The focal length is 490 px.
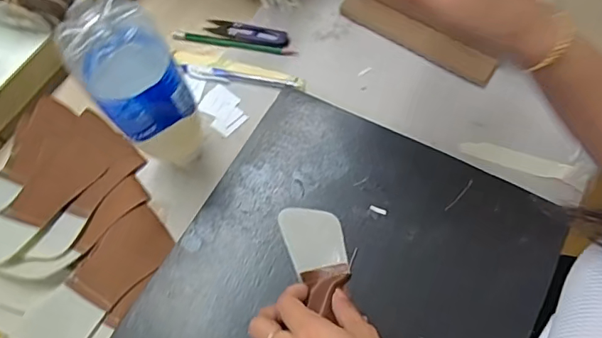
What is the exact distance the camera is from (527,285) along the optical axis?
412 millimetres

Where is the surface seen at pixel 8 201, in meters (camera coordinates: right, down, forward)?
(-0.282, 0.031, 0.472)

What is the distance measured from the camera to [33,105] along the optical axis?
53.0 cm

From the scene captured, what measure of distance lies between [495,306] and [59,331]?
375mm

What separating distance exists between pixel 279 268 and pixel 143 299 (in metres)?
0.123

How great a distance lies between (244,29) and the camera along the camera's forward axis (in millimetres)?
558

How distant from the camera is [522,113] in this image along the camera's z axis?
0.493m

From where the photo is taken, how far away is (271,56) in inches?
21.47

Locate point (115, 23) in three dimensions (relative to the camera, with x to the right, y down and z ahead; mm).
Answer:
(-123, -96, 325)

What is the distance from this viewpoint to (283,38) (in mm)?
549

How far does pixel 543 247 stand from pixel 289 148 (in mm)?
247

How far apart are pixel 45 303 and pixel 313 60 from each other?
0.357 metres

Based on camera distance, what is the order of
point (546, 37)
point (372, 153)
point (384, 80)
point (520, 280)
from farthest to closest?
1. point (384, 80)
2. point (372, 153)
3. point (520, 280)
4. point (546, 37)

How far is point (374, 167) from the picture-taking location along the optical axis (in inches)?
18.23

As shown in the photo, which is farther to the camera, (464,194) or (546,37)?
(464,194)

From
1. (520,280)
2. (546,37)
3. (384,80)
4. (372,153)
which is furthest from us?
(384,80)

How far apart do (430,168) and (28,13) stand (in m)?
0.432

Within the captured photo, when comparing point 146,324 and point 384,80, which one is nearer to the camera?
point 146,324

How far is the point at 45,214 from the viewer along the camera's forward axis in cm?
46.5

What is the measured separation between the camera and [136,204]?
0.482 metres

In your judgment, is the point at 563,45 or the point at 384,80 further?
the point at 384,80

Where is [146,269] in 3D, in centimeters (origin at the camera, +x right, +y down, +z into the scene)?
(-14.6, 9.5, 45.8)
